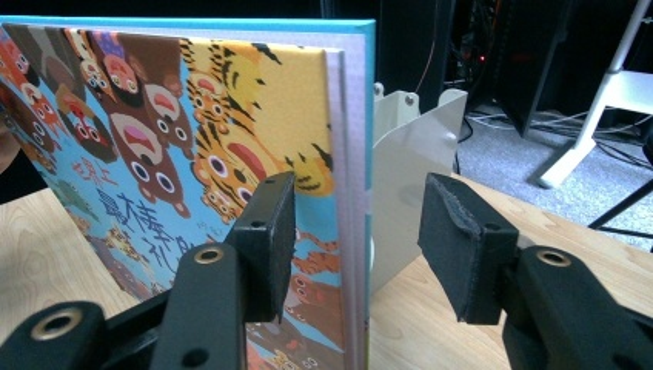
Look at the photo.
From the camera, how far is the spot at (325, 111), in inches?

3.6 inches.

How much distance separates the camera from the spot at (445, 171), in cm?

31.1 centimeters.

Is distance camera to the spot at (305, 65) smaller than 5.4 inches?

Yes.

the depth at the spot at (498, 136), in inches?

70.3 inches.

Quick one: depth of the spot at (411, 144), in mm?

246 millimeters.

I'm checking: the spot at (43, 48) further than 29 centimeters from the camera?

No.

